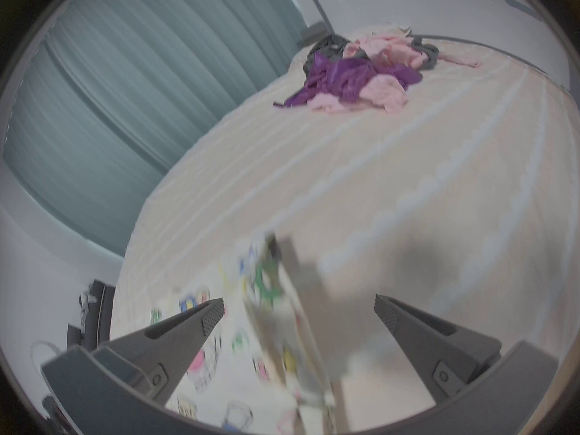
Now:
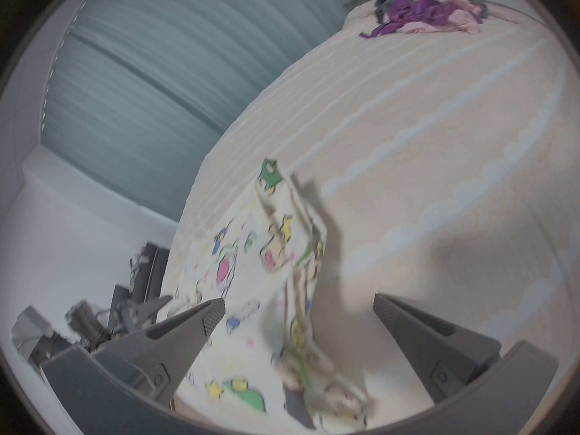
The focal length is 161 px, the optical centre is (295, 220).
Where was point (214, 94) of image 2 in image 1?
[157, 132]
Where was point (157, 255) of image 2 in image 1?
[103, 293]
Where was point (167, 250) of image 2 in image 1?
[112, 289]
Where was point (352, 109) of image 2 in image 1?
[203, 259]
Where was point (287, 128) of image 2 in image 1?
[177, 240]
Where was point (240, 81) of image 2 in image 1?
[183, 121]
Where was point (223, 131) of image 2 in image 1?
[165, 169]
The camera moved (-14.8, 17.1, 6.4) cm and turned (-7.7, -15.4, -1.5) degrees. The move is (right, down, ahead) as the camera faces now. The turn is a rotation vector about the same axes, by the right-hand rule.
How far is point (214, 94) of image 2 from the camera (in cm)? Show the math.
Match in image 1: (157, 132)
Lens distortion: too large to triangulate
Depth by eye ≈ 104.1 cm
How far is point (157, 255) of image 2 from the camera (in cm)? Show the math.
Match in image 1: (103, 293)
Lens distortion: too large to triangulate
Depth by eye ≈ 161.4 cm
